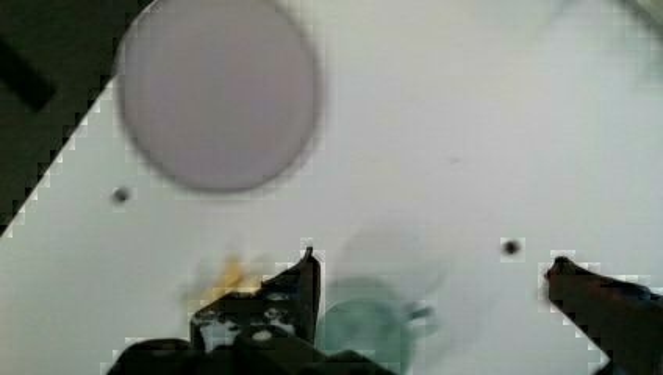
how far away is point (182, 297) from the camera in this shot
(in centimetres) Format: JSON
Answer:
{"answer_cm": 52.7}
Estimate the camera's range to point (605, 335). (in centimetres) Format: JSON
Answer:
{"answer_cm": 13.7}
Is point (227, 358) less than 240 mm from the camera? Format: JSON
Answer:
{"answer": true}
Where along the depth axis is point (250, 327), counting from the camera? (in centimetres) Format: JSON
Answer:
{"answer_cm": 10.5}
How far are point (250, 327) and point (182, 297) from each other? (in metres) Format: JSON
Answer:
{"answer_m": 0.459}
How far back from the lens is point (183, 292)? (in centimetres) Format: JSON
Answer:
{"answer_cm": 52.7}
